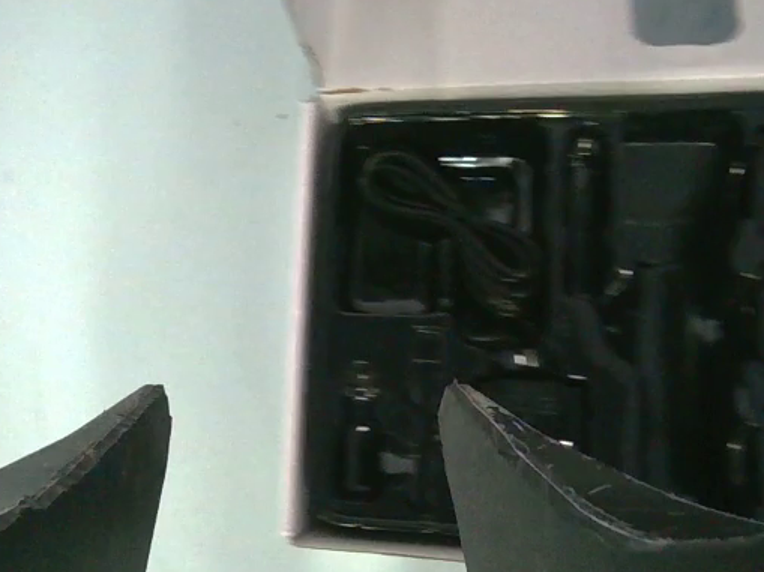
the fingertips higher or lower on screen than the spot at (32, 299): lower
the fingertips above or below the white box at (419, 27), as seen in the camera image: below
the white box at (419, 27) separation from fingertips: 23.5cm
